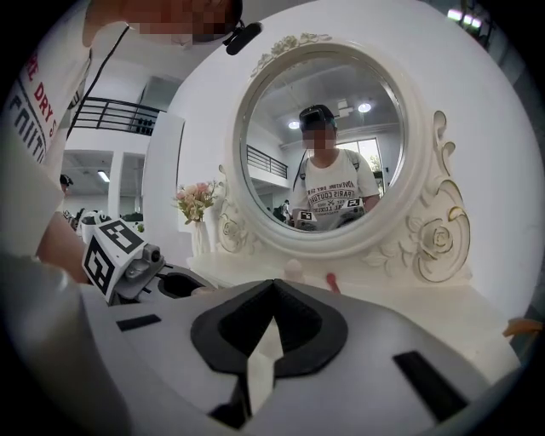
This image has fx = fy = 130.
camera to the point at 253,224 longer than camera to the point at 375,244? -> Yes.
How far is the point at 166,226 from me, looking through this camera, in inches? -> 32.8
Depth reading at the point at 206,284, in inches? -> 7.1
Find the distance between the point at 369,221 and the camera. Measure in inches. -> 7.6
